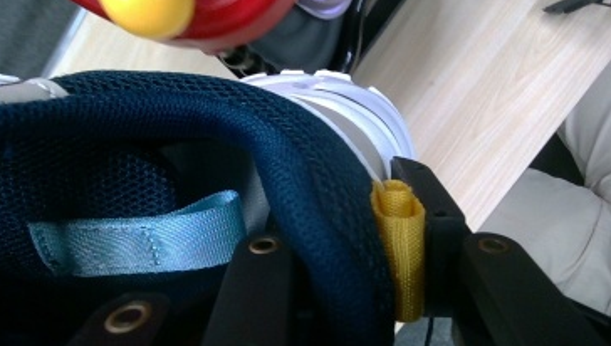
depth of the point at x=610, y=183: 506 millimeters
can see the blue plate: no
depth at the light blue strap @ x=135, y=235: 93 millimeters
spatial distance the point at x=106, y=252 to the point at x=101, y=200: 13 millimeters
